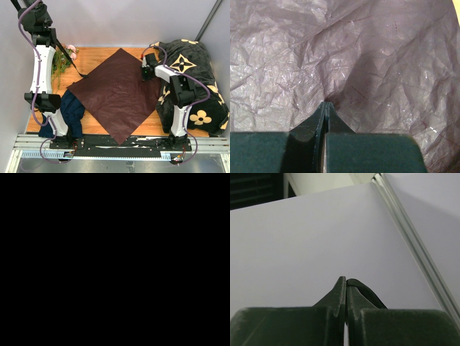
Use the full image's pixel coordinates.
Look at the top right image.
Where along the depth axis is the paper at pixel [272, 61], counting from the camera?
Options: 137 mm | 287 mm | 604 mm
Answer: 137 mm
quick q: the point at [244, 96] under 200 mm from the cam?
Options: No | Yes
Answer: Yes
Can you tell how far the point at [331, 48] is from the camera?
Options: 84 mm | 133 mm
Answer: 133 mm
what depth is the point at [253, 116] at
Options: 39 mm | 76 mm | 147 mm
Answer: 147 mm
